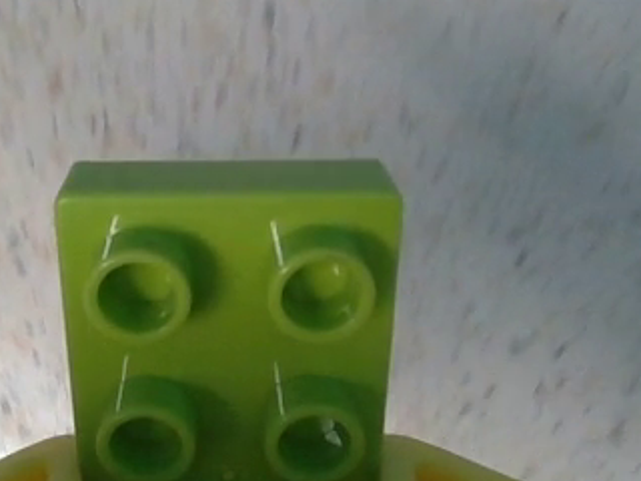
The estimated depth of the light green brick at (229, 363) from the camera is 3 in.
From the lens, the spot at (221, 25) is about 7 in away.
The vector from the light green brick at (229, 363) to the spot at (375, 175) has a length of 1 in.
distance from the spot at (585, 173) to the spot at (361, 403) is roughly 5 in
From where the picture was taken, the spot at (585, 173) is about 8 in away.
